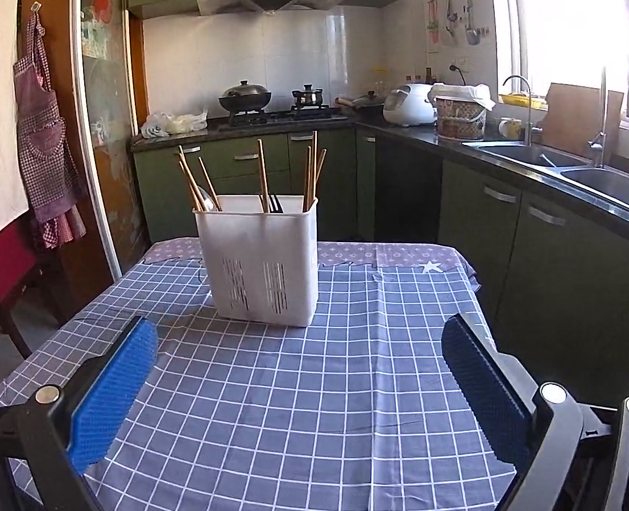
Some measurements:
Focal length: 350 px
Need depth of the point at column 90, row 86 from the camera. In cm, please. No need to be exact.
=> 115 centimeters
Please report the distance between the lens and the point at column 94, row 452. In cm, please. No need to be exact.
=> 6 centimeters
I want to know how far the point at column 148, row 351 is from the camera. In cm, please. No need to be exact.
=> 10 centimeters
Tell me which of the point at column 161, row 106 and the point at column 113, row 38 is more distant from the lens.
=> The point at column 161, row 106
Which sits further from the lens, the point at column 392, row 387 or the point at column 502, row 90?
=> The point at column 502, row 90
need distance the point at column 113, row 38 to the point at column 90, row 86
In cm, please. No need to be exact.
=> 47 centimeters
